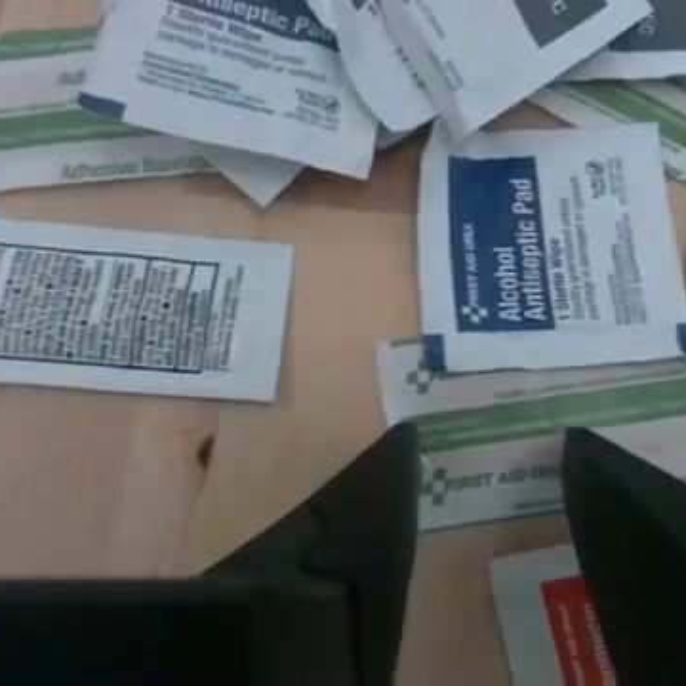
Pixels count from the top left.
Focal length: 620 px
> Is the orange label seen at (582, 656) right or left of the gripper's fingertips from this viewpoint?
right
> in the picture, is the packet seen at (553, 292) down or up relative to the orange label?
up
